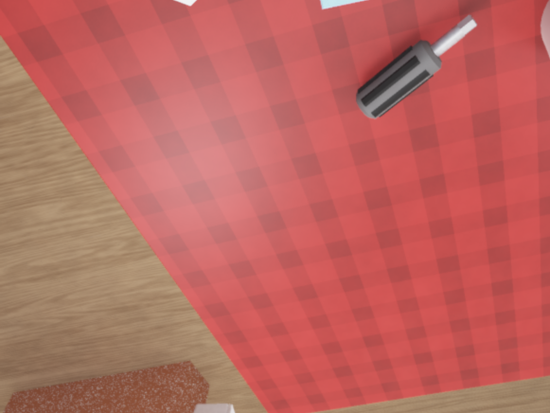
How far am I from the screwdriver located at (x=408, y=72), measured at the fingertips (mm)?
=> 275 millimetres
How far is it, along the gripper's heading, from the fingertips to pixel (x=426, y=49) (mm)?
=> 274 millimetres
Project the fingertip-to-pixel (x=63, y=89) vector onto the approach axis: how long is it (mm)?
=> 293 millimetres
